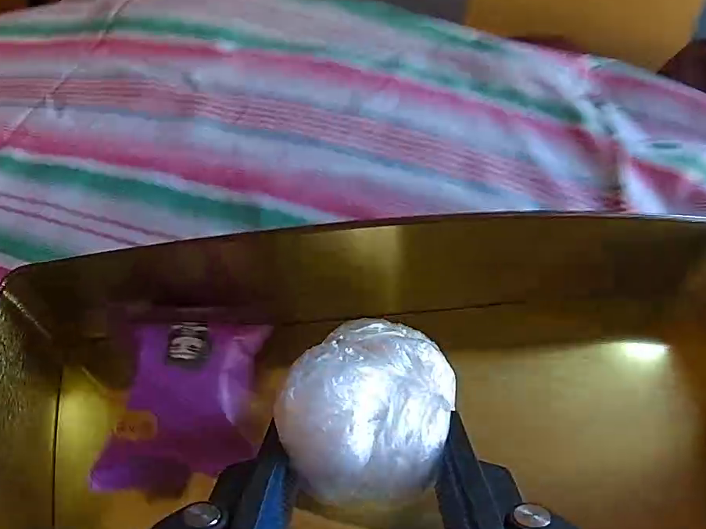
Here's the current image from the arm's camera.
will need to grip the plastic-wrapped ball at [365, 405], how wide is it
3.9 cm wide.
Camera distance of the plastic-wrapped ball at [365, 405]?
About 10.4 cm from the camera.
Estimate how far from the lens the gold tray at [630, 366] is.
Somewhere near 17.2 cm.
